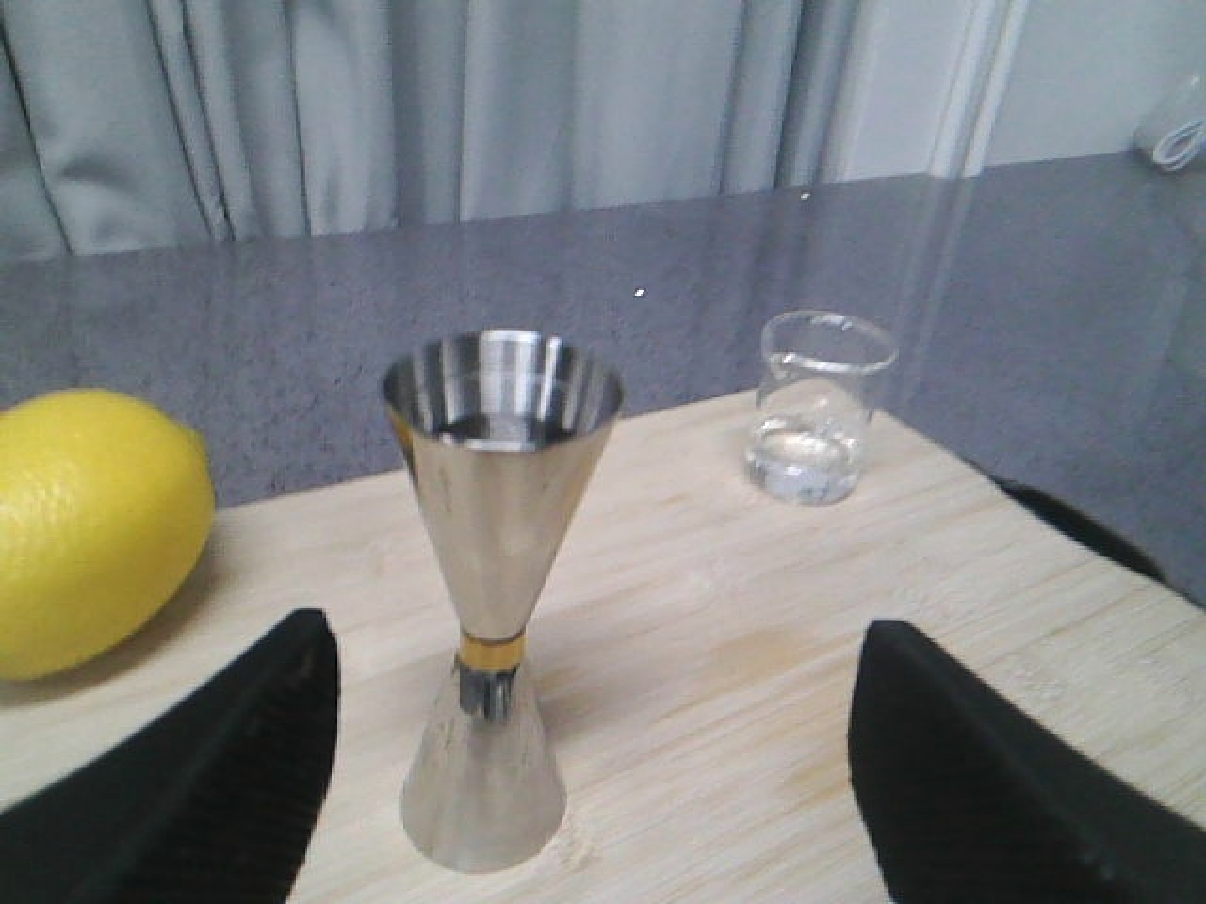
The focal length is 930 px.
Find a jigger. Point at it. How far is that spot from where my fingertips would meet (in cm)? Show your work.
Where the fingertips would meet: at (601, 677), depth ≈ 11.6 cm
Jigger: at (500, 413), depth ≈ 19.2 cm
Forward = object depth - fingertip depth = 19.2 - 11.6 = 7.6 cm
Right of the fingertips ≈ -2.1 cm
Down from the fingertips ≈ -3.3 cm
Distance = √(forward² + right² + down²) = √(7.6² + (-2.1)² + (-3.3)²) = 8.5 cm
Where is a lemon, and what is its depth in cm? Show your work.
Pixel: (106, 490)
Edges: (107, 390), (107, 648)
Span in the image = 648 - 390 = 258 px
True span ≈ 7.0 cm
Depth = focal length · true span / span in the image = 930 · 7.0 / 258 = 25.2 cm
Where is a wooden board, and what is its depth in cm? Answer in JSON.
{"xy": [705, 611], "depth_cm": 30.4}
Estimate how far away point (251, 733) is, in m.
0.085
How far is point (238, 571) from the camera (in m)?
0.300
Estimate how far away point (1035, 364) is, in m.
0.547
